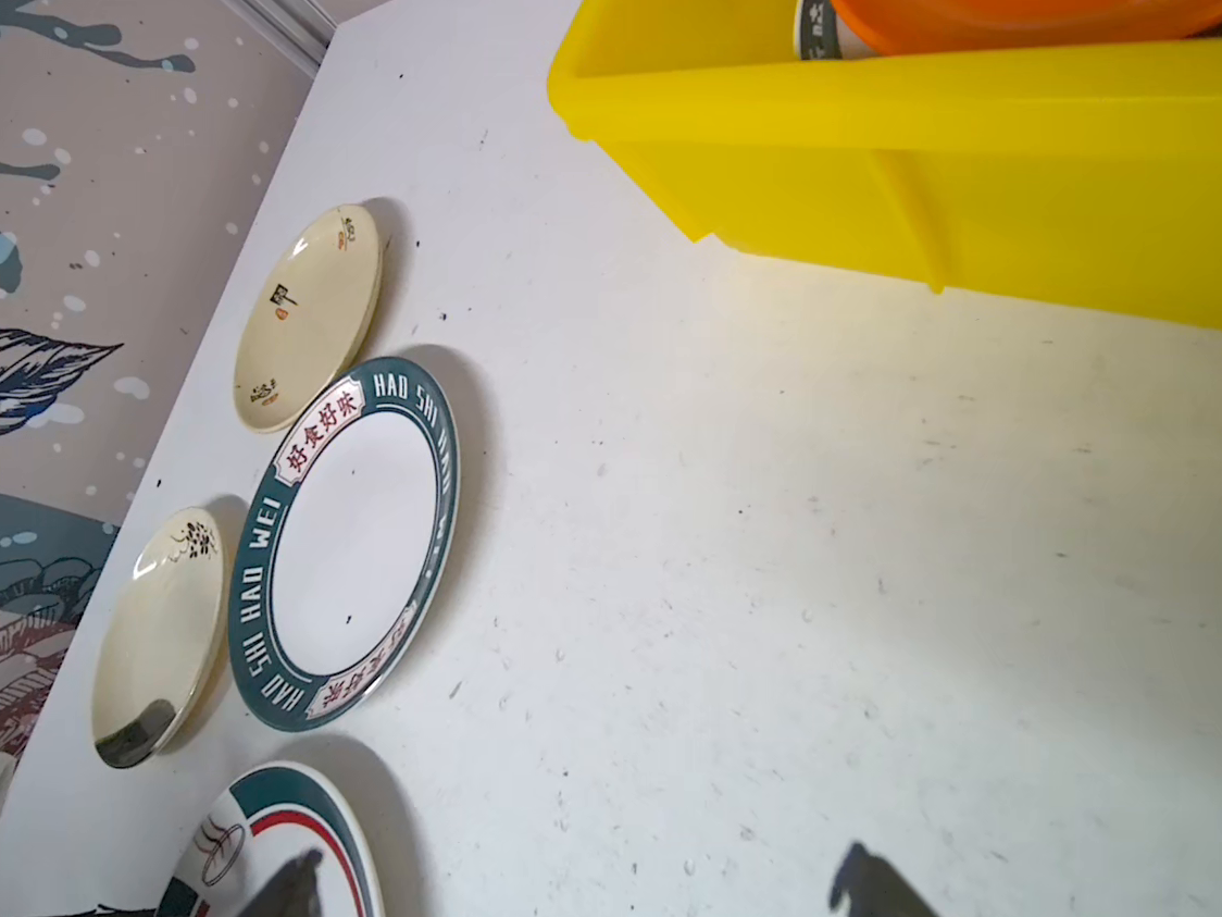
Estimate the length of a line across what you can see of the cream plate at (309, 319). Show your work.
Physical size ≈ 15.1 cm
Opposite edges: (259, 431), (362, 206)
Apparent size = √((362 - 259)² + (431 - 206)²) = 247 px
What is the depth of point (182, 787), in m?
0.419
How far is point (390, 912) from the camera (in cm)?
29.2
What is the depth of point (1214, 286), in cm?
16.8
